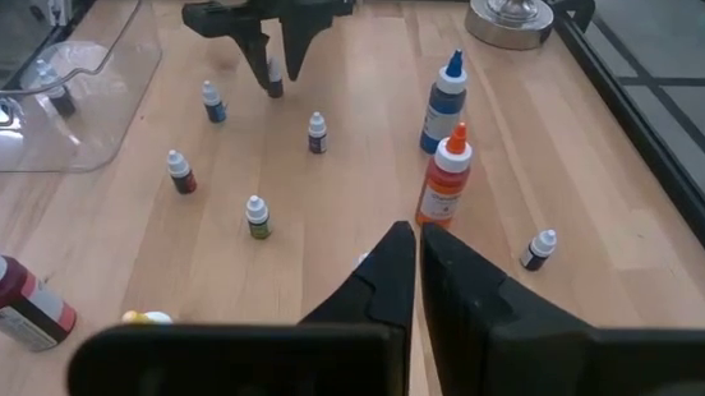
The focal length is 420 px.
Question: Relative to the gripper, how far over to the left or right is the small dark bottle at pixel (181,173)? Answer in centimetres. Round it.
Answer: 19 centimetres left

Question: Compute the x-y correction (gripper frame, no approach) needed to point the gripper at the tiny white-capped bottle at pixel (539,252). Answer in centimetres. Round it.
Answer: 13 centimetres right, 13 centimetres down

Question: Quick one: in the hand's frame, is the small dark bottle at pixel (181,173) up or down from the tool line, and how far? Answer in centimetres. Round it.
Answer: 7 centimetres down

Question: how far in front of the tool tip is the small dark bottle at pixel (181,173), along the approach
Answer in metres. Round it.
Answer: ~0.26 metres

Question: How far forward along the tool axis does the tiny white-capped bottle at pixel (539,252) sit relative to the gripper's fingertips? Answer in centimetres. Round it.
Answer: ~21 centimetres

